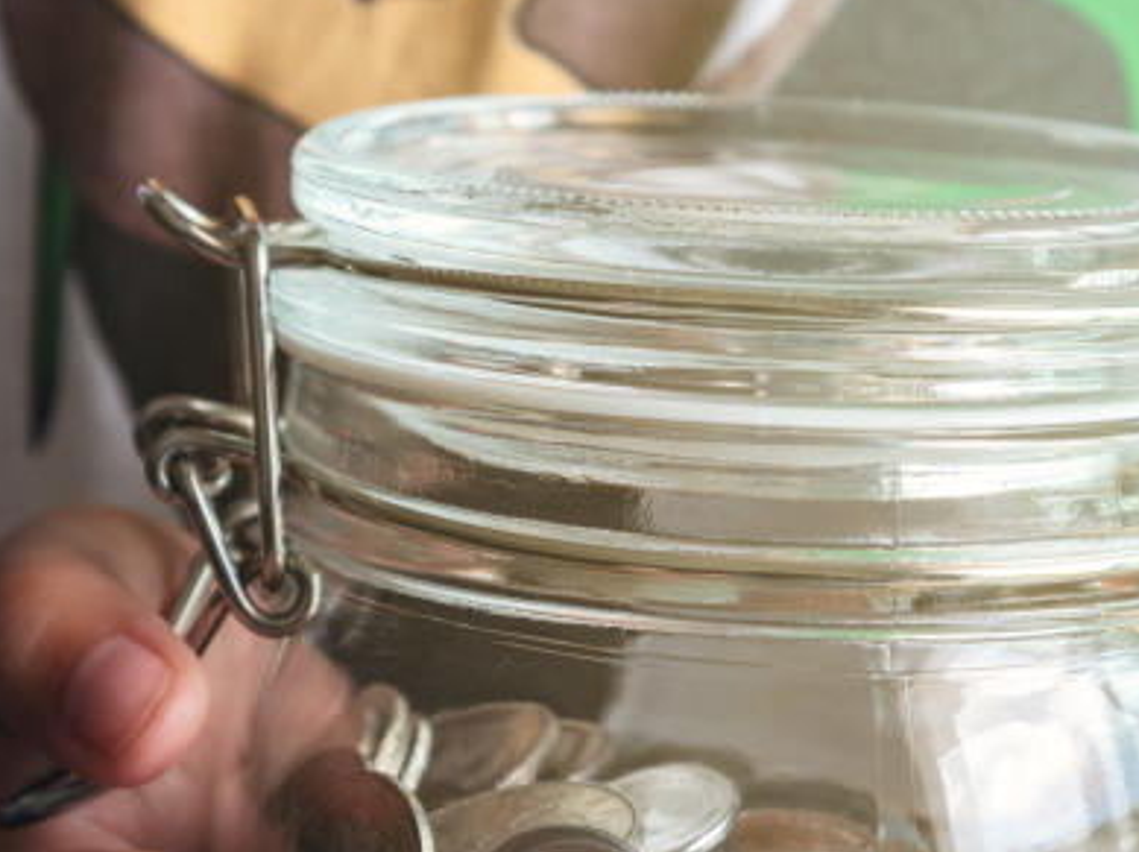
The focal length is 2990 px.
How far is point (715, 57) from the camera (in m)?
0.421
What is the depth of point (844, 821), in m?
0.306
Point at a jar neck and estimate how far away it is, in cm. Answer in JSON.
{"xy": [786, 443], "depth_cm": 30.0}
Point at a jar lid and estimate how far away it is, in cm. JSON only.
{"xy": [777, 200], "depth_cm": 32.1}
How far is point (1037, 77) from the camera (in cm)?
42.6
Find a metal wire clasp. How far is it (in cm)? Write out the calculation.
Location: (229, 437)
Edges: (188, 203), (259, 630)
Apparent size = √((259 - 188)² + (630 - 203)²) = 433 px
Physical size ≈ 4.6 cm
Distance = focal length · physical size / apparent size = 2990 · 4.6 / 433 = 31.8 cm
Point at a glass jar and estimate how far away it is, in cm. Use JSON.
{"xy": [765, 625], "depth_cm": 30.6}
